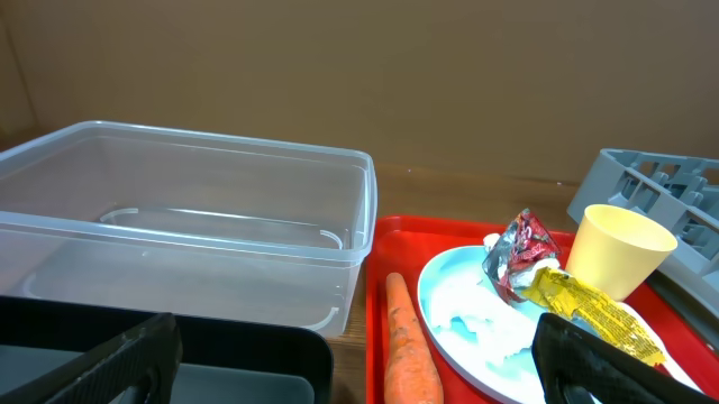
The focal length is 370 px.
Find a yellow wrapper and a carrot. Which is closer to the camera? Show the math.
Yellow wrapper: at (557, 292), depth ≈ 32.3 cm
Carrot: at (412, 385), depth ≈ 22.7 cm
Depths: 22.7 < 32.3
Closer: carrot
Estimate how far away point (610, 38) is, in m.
0.53
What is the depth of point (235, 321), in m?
0.25
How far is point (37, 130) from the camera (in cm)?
60.8
